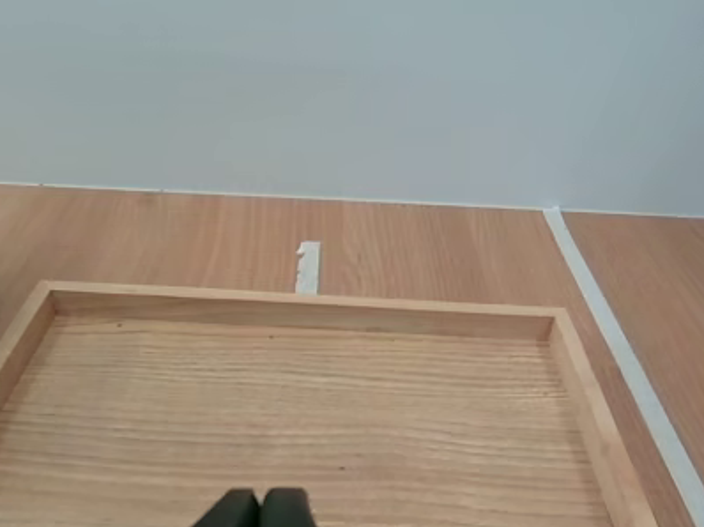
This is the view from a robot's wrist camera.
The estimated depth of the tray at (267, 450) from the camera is 10.6 in.
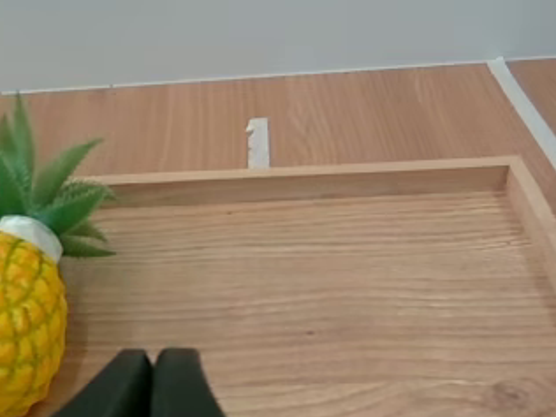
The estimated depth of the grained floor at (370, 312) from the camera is 11.2 in.
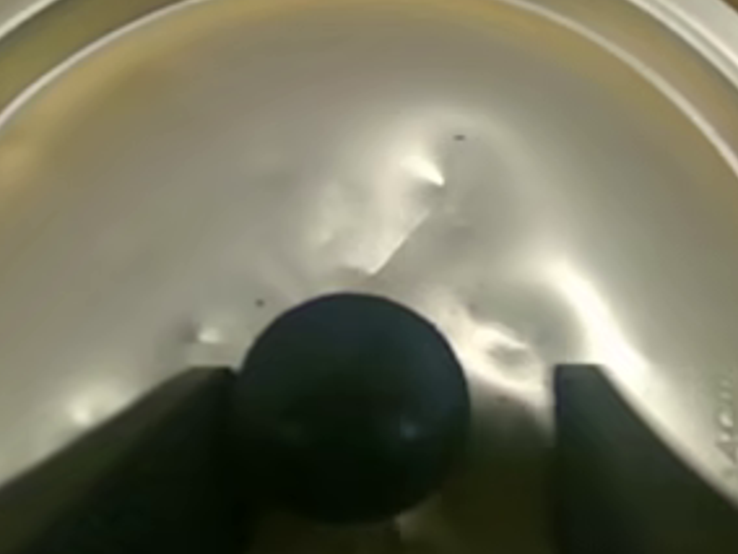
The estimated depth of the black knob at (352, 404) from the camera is 4.4 in.
